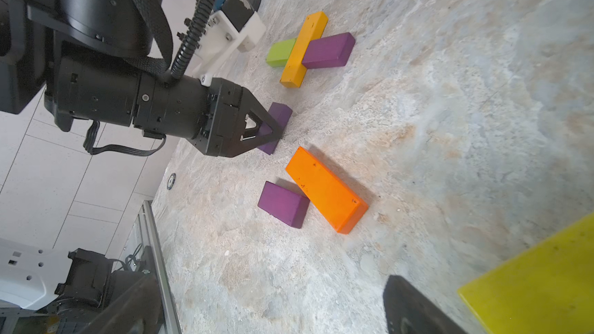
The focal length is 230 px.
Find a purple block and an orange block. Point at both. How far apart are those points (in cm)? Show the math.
Purple block: at (287, 205), depth ≈ 22.9 cm
Orange block: at (342, 207), depth ≈ 18.2 cm
Difference across the image ≈ 4.1 cm
Depth difference = 22.9 − 18.2 = 4.7 cm
Total distance = √(difference across the image² + depth difference²) = √(4.1² + 4.7²) = 6.2 cm
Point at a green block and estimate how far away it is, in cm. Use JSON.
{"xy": [280, 49], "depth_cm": 34.4}
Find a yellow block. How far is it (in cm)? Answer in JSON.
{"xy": [312, 30], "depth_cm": 29.5}
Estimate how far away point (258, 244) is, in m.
0.27
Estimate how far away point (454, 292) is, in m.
0.13
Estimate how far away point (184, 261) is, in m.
0.39
